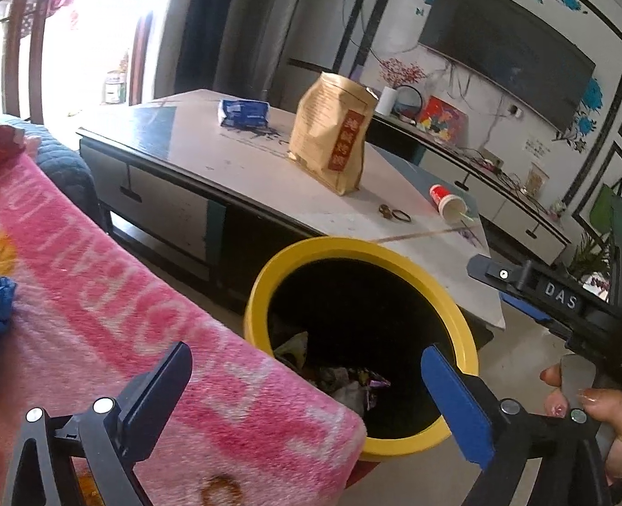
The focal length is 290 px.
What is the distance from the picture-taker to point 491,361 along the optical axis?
104.0 centimetres

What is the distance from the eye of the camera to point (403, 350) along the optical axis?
396mm

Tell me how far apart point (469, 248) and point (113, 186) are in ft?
3.388

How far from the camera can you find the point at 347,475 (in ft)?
0.434

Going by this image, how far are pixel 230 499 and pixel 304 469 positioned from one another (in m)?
0.045

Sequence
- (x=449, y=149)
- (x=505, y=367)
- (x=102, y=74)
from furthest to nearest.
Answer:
(x=102, y=74), (x=449, y=149), (x=505, y=367)

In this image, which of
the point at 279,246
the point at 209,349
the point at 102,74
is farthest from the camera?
the point at 102,74

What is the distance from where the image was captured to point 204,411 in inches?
5.26

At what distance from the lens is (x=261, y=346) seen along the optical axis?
0.229 metres

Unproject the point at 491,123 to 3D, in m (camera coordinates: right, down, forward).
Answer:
(1.313, -0.959, 1.612)

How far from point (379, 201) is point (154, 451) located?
0.674 metres

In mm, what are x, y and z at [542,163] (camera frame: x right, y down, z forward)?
(1745, -708, 1547)

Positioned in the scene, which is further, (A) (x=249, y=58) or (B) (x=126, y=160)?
(A) (x=249, y=58)

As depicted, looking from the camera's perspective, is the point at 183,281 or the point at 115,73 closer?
the point at 183,281

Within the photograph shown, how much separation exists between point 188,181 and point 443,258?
1.918 feet

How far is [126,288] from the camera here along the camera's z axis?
0.174 m

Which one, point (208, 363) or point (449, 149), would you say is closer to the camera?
point (208, 363)

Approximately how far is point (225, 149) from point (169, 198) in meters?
0.189

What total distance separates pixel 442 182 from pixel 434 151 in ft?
2.429

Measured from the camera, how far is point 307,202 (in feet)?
1.928

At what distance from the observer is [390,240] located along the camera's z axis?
570mm

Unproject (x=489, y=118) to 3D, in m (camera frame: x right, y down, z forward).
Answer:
(1.290, -0.991, 1.600)

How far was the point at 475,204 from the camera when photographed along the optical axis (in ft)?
3.140
